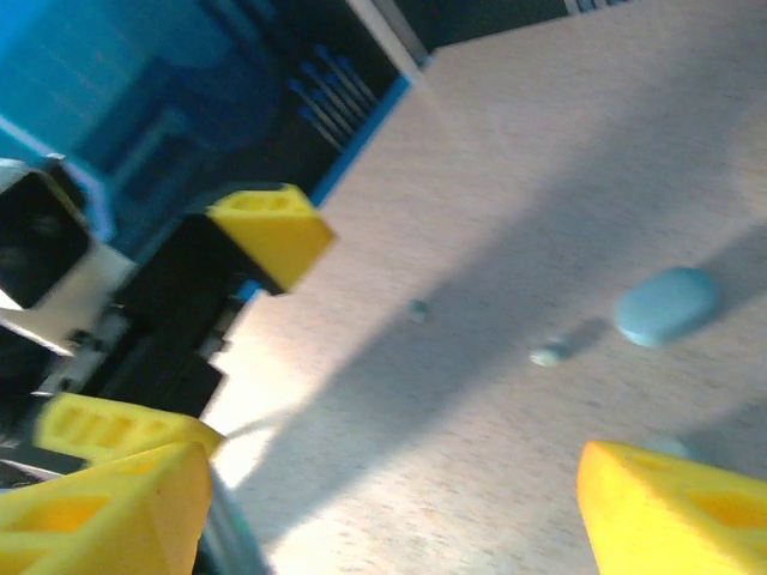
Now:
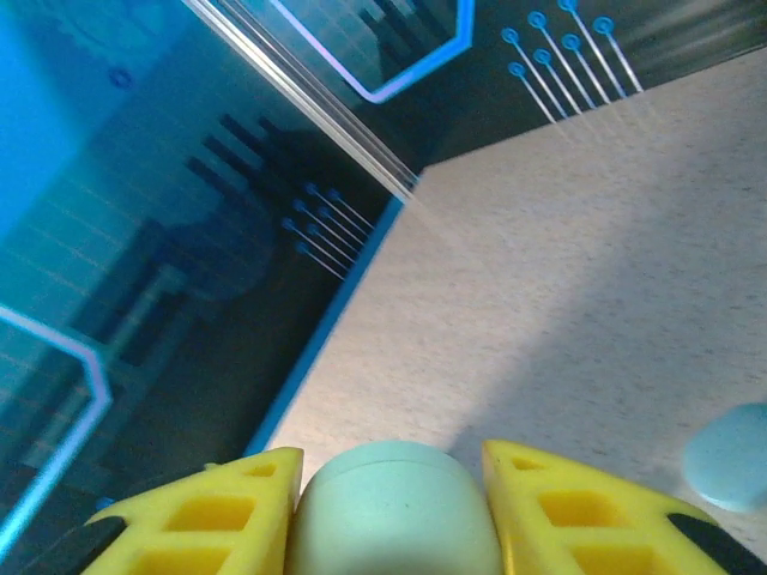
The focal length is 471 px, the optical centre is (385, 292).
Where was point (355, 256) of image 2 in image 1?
[356, 129]
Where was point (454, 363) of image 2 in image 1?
[440, 231]
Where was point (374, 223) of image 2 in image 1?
[379, 98]
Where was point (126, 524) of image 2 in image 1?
on the gripper
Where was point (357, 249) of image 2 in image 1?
[359, 122]
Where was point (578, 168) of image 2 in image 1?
[588, 63]
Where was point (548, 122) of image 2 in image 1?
[567, 14]
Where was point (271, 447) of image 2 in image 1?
[260, 295]
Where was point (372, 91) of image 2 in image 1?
out of view
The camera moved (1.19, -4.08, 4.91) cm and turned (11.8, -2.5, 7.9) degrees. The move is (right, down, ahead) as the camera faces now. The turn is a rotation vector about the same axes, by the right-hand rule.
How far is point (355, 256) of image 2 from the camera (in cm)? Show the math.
In image 1: (356, 129)
Lens distortion: small
Corrected for the turn = (356, 129) rotated by (-11.8, 2.5, -7.9) degrees = (363, 236)
Parallax in y = 236 − 256 = -20 px
Pixels from centre = 236 − 292 = -56 px
Depth = (focal length × move down − pixels from centre × move ahead) / parallax = (471 × (-4.08) − (-56) × 4.91) / (-20) = (-1921.68 − (-274.96)) / (-20) = -1646.72 / (-20) = 82.3 cm
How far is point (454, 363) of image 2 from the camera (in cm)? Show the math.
In image 1: (440, 231)
Lens distortion: small
Corrected for the turn = (440, 231) rotated by (-11.8, 2.5, -7.9) degrees = (458, 320)
Parallax in y = 320 − 363 = -43 px
Pixels from centre = 320 − 292 = 28 px
Depth = (focal length × move down − pixels from centre × move ahead) / parallax = (471 × (-4.08) − 28 × 4.91) / (-43) = (-1921.68 − 137.48) / (-43) = -2059.16 / (-43) = 47.9 cm
